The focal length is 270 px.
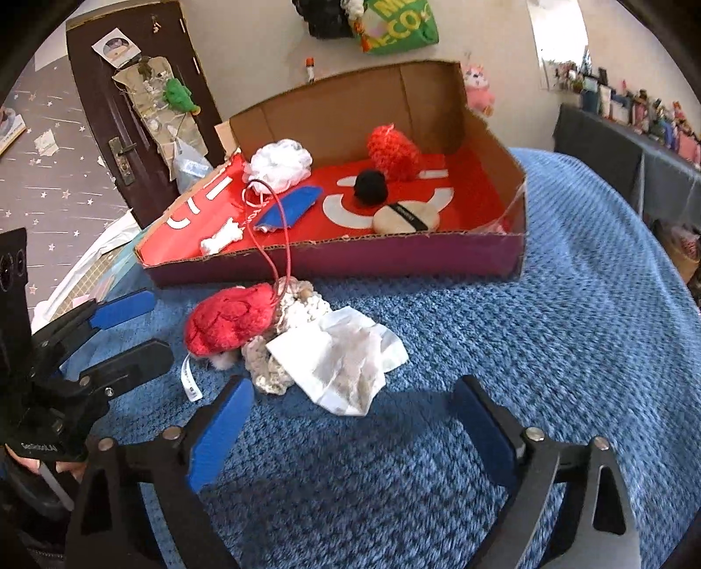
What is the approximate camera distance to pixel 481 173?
0.204m

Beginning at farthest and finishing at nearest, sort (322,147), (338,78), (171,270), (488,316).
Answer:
(322,147)
(338,78)
(171,270)
(488,316)

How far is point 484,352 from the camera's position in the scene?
0.410 ft

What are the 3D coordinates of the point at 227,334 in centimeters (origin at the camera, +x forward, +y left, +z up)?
(13.5, 6.8, -1.6)

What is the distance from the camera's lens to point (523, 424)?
9.3 centimetres

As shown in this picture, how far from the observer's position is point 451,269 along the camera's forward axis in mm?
153

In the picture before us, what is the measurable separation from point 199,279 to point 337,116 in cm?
28.0

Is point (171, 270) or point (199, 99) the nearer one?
point (171, 270)

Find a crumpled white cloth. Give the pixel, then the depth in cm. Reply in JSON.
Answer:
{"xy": [346, 363], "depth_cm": 12.9}

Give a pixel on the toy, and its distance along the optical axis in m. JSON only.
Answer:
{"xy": [228, 317], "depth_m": 0.135}

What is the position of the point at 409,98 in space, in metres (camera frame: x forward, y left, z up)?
(0.265, -0.074, 0.264)

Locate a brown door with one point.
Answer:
(128,111)

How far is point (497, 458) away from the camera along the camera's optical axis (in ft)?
0.215

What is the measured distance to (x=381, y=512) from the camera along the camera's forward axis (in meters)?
0.086

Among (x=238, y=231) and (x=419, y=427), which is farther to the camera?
(x=238, y=231)

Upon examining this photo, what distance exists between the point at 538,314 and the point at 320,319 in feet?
0.421

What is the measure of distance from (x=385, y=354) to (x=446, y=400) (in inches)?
1.54

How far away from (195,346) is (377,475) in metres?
0.121

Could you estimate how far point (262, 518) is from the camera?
9.1 cm

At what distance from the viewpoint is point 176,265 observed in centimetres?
20.6
